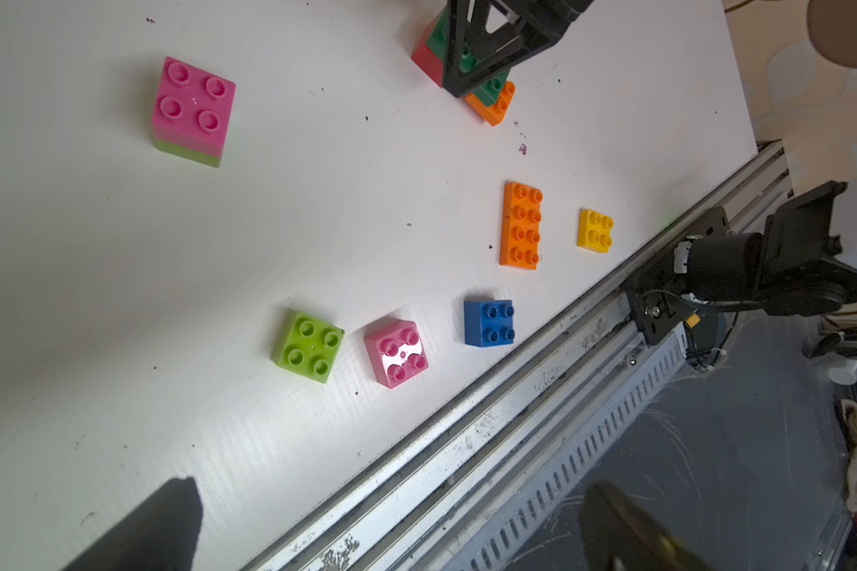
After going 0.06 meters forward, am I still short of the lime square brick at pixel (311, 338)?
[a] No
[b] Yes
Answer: [b] Yes
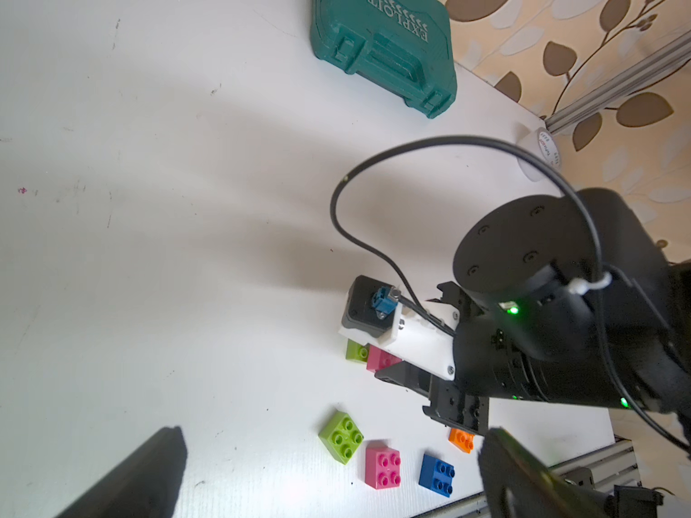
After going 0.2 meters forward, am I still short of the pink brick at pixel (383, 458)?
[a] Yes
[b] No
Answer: [b] No
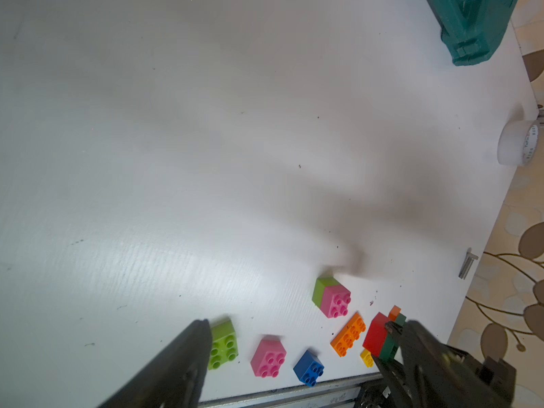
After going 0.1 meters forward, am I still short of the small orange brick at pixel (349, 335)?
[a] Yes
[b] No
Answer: [a] Yes
